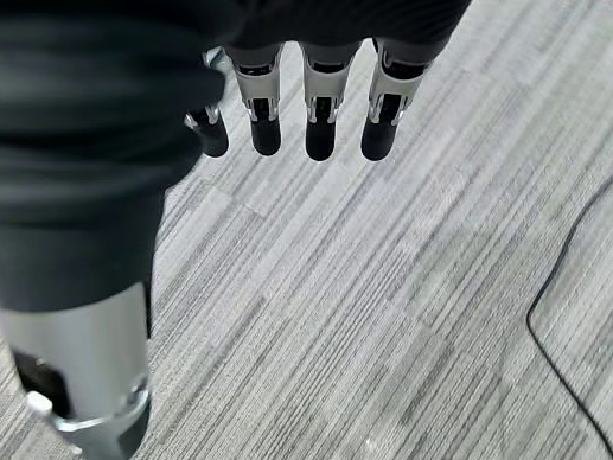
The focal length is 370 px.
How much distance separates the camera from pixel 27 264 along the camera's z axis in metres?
0.057

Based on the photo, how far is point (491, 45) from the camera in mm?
728

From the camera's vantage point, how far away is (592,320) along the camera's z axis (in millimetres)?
514

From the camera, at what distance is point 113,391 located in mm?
75

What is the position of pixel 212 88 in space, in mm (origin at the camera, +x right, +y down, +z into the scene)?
(-17, -26, 68)

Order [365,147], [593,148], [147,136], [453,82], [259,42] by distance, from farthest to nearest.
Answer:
1. [453,82]
2. [593,148]
3. [365,147]
4. [259,42]
5. [147,136]

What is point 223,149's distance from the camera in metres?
0.187

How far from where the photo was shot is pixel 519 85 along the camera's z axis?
26.62 inches

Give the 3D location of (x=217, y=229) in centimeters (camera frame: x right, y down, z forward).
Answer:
(-19.4, -0.1, 80.0)

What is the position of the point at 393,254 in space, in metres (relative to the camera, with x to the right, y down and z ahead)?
(0.145, 0.041, 0.635)

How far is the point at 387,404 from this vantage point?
21.92 inches

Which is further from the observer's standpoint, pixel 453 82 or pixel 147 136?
pixel 453 82

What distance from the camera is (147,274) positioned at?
0.074 metres

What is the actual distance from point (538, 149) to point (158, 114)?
69.8 cm

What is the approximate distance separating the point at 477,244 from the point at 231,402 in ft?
1.608

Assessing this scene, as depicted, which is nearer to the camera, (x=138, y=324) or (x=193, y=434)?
(x=138, y=324)

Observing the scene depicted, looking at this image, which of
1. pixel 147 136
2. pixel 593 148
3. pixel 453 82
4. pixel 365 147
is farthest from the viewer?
pixel 453 82

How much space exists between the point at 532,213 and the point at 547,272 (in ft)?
0.303

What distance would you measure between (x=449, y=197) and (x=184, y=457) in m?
0.647

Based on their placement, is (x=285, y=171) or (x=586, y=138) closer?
(x=586, y=138)

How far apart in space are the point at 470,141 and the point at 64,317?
703 mm

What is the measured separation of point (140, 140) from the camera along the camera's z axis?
0.196 ft

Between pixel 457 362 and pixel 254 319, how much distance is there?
346 millimetres
